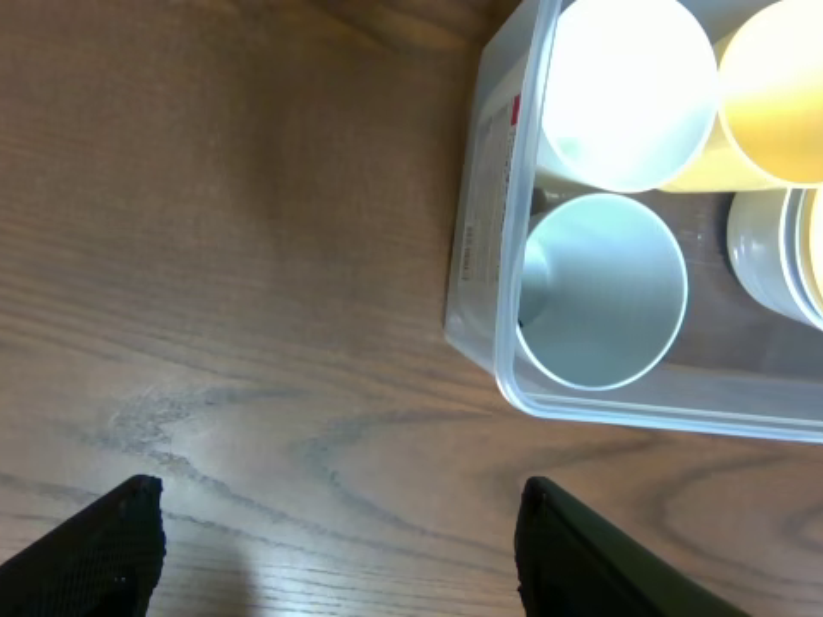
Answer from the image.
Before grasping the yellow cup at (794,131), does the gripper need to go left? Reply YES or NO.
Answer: NO
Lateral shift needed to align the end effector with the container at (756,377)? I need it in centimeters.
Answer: 25.5 to the right
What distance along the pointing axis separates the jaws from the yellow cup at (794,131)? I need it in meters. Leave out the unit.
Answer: 0.183
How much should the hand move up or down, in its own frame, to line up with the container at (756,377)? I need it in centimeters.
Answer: 11.0 down
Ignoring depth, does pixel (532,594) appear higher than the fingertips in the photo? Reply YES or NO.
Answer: NO
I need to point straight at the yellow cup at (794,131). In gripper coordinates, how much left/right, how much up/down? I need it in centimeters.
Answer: 20.5 to the right / 3.6 up
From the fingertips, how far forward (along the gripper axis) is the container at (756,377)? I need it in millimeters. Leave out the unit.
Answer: 208
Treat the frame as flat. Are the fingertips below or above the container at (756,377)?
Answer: below
